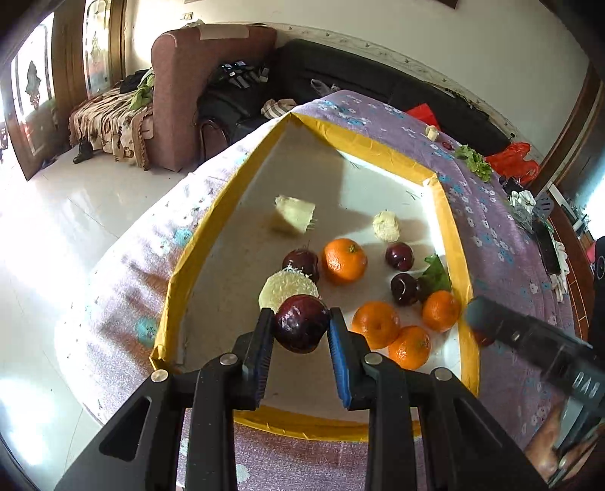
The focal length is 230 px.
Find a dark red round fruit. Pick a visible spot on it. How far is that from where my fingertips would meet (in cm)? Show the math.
Where the fingertips would meet: at (300, 314), depth ≈ 13.1 cm
Dark red round fruit: at (301, 260), depth ≈ 16.9 cm
Ahead = object depth - fingertip depth = 16.9 - 13.1 = 3.8 cm
Right of the fingertips ≈ 0.0 cm
Down from the fingertips ≈ -3.1 cm
Total distance = √(ahead² + right² + down²) = √(3.8² + 0.0² + (-3.1)²) = 4.9 cm
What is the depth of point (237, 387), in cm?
6.5
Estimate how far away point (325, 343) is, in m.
0.160
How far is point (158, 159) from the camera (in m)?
1.201
